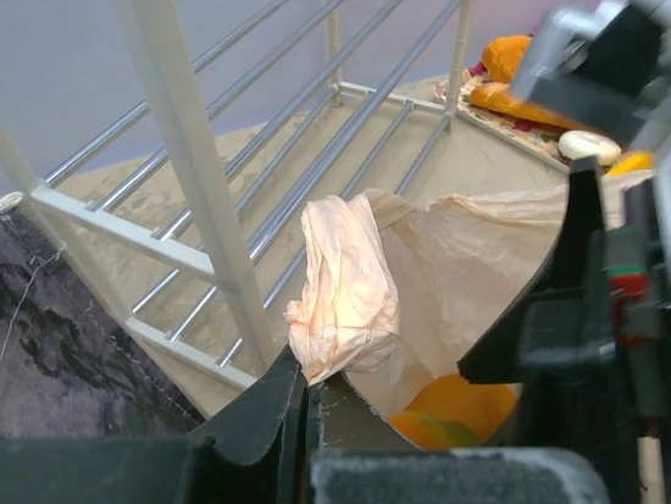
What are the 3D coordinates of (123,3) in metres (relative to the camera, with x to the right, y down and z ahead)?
(-0.068, -0.080, 0.155)

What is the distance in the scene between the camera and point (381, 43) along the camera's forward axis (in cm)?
70.0

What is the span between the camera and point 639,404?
0.407 ft

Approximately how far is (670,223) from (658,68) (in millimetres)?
39

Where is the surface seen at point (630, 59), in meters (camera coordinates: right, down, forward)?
(0.071, -0.047, 0.115)

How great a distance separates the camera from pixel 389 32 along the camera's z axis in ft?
2.276

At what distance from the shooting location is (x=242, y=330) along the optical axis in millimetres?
307

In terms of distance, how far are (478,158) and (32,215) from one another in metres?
0.553

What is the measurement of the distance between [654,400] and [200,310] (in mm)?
418

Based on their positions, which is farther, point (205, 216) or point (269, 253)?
point (269, 253)

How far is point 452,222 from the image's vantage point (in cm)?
26.0

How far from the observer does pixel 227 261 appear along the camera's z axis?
253 mm

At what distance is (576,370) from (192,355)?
0.375m

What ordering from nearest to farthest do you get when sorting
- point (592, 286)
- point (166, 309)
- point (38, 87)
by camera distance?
point (592, 286) → point (166, 309) → point (38, 87)

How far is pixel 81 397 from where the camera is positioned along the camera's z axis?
184 millimetres

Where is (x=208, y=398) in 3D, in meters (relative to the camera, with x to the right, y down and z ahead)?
(-0.114, 0.131, 0.420)

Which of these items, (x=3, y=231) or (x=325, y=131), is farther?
(x=325, y=131)

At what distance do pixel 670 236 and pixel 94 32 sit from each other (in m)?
0.615

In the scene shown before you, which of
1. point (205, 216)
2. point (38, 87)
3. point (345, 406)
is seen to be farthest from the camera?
point (38, 87)

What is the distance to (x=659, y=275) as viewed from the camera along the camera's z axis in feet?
0.390

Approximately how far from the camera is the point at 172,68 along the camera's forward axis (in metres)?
0.175

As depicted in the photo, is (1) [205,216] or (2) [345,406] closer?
(2) [345,406]

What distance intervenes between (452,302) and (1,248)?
22.1 centimetres
